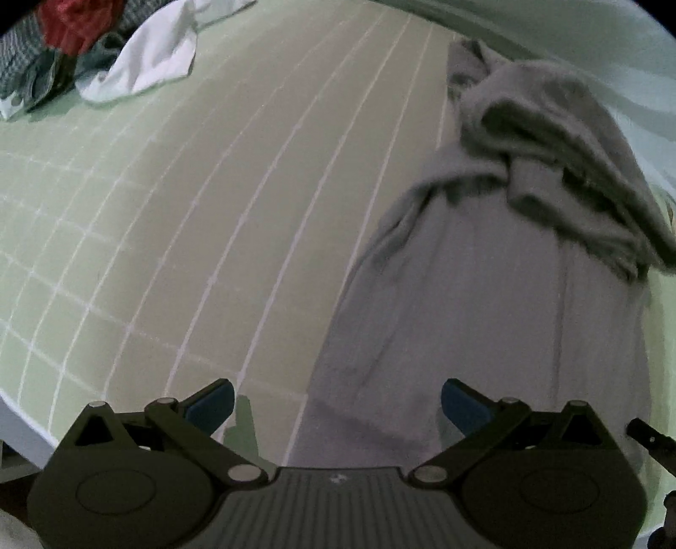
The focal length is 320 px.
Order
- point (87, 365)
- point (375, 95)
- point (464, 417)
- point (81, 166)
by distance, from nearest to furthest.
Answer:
point (464, 417)
point (87, 365)
point (81, 166)
point (375, 95)

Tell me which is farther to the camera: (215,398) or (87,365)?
(87,365)

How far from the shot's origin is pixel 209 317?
0.555 ft

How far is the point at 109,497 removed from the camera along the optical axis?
0.132 feet

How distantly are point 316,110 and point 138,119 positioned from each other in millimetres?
160

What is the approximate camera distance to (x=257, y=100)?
0.22 meters

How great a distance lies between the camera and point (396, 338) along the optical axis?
18.3cm

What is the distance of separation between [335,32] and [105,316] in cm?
38.9

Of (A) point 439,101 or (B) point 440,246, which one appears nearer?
(B) point 440,246

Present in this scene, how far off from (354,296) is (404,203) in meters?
0.08

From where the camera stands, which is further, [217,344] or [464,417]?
[217,344]

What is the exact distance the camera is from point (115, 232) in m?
0.17

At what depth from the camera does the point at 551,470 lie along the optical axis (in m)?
0.05

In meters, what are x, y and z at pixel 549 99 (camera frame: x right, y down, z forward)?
(0.201, -0.189, 0.195)

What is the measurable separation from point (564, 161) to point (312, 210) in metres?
0.23

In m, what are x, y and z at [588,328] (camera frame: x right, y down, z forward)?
(0.210, 0.023, 0.196)

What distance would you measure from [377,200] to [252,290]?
0.11m

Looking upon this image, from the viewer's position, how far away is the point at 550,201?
0.21 metres

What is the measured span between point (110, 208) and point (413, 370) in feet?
0.77

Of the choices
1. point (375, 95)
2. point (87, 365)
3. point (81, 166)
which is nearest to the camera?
point (87, 365)

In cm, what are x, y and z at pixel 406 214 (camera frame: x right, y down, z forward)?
(4.8, -5.8, 20.2)

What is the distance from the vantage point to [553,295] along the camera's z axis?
197 millimetres

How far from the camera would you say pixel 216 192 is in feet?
0.63
